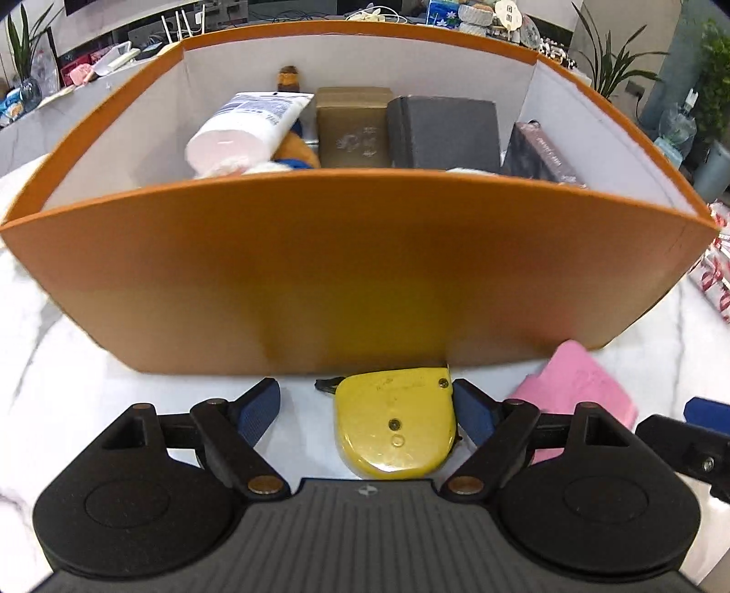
### distance from the spot at pixel (x=601, y=273) to the spot at pixel (x=319, y=304) (cm)?
10.1

### Is the separation between the spot at pixel (x=144, y=372) and the camera under 9.3 cm?
No

### So how far is the spot at pixel (x=108, y=275) from the spot at pixel (x=460, y=269) (cm)?
10.8

